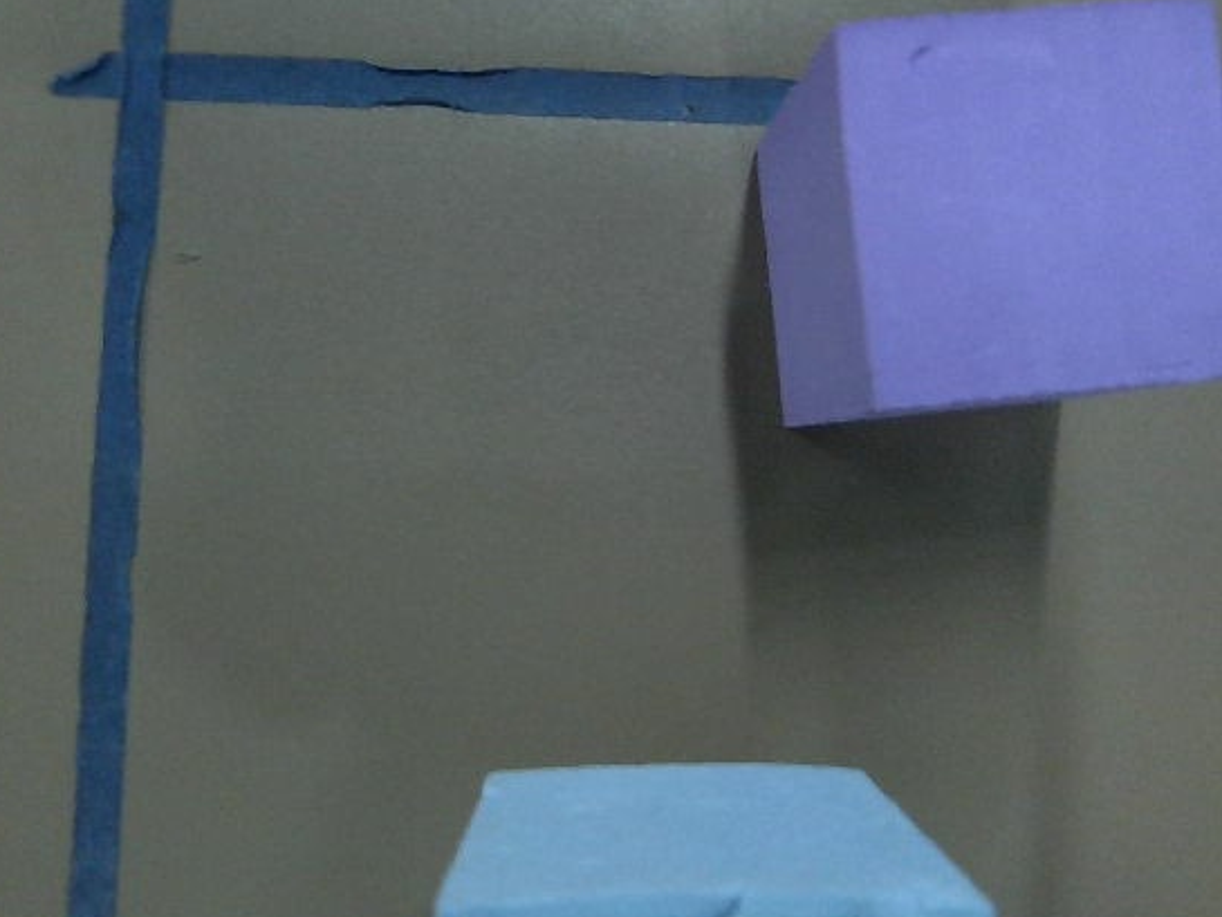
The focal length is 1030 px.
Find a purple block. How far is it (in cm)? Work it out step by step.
Position in the image: (998, 191)
Edge pixels: (978, 14), (1019, 400)
Size in the image = √((1019 − 978)² + (400 − 14)²) = 388 px
Physical size ≈ 6.2 cm
Depth = focal length × physical size ÷ size in the image = 1030 × 6.2 ÷ 388 = 16.5 cm
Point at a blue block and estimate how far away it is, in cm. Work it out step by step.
Position in the image: (745, 873)
Edge pixels: (449, 875), (963, 875)
Size in the image = 963 − 449 = 514 px
Physical size ≈ 5.8 cm
Depth = focal length × physical size ÷ size in the image = 1030 × 5.8 ÷ 514 = 11.6 cm
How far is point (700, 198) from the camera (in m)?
0.224
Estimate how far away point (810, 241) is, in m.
0.190
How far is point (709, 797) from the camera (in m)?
0.140
